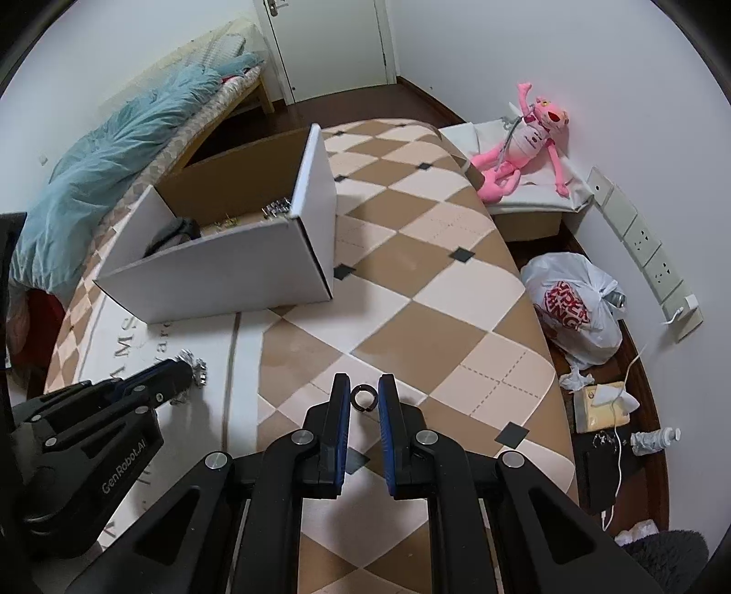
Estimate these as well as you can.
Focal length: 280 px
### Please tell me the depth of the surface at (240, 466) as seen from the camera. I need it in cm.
About 6.9 cm

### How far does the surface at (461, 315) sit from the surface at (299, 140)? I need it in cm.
About 17.8 cm

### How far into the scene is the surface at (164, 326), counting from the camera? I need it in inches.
About 7.6 in

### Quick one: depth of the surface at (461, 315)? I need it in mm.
About 160 mm

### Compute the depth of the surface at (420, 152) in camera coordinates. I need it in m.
About 0.261 m

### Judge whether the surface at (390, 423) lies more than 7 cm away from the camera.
Yes

